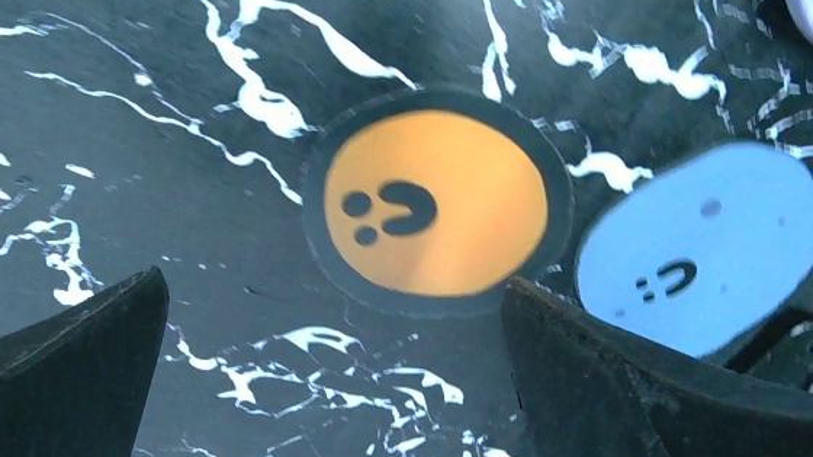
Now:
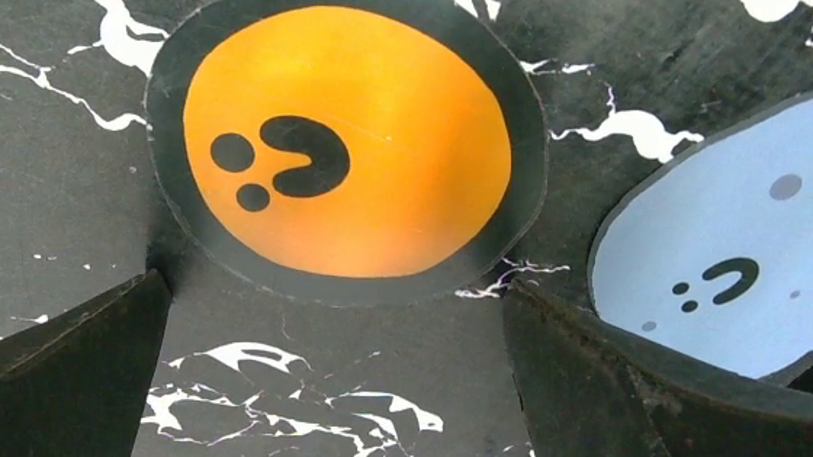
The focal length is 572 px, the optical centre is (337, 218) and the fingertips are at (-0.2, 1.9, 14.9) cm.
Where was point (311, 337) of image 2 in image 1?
[366, 322]
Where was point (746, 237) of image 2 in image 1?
[686, 245]
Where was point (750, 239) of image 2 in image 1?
[689, 247]
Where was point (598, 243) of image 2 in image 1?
[581, 248]
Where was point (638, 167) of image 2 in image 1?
[609, 195]
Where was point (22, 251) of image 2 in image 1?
[154, 254]
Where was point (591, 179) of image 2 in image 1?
[578, 203]
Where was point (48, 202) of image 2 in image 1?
[180, 217]
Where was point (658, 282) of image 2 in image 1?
[624, 278]
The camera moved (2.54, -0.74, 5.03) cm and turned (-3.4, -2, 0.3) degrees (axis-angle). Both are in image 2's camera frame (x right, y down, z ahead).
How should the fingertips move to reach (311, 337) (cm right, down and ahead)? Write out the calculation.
In image 1: (366, 322)
Lens distortion: small
Without the rotation = (366, 322) rotated by (3.4, 2, -0.3) degrees = (386, 287)
Disparity in x = 386 - 311 = 75 px
Pixels from centre = 386 - 337 = 49 px
Depth = (focal length × move right - pixels from centre × move ahead) / disparity = (572 × 2.54 - 49 × 5.03) / 75 = (1452.88 - 246.47) / 75 = 1206.41 / 75 = 16.1 cm
Right of the camera = (x - centre x) × depth / focal length = (311 - 337) × 16.1 / 572 = -0.7 cm
Down from the camera = (y - centre y) × depth / focal length = (337 - 218) × 16.1 / 572 = 3.3 cm
From the fingertips = (right, down, depth) - fingertips = (-0.7, 3.3, 16.1) - (-0.2, 1.9, 14.9) = (-0.5, 1.4, 1.2) cm
If I closed now, would that point be between the fingertips? maybe
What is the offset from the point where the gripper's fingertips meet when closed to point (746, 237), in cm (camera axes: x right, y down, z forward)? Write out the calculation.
In image 1: (686, 245)
Lens distortion: small
Without the rotation = (686, 245) rotated by (3.4, 2, -0.3) degrees = (714, 209)
Disparity in x = 714 - 746 = -32 px
Pixels from centre = 714 - 337 = 377 px
Depth = (focal length × move right - pixels from centre × move ahead) / disparity = (572 × 2.54 - 377 × 5.03) / (-32) = (1452.88 - 1896.31) / (-32) = -443.43 / (-32) = 13.9 cm
Right of the camera = (x - centre x) × depth / focal length = (746 - 337) × 13.9 / 572 = 9.9 cm
Down from the camera = (y - centre y) × depth / focal length = (237 - 218) × 13.9 / 572 = 0.5 cm
From the fingertips = (right, down, depth) - fingertips = (9.9, 0.5, 13.9) - (-0.2, 1.9, 14.9) = (10.1, -1.4, -1.0) cm
If I closed now, would that point be between the fingertips? no
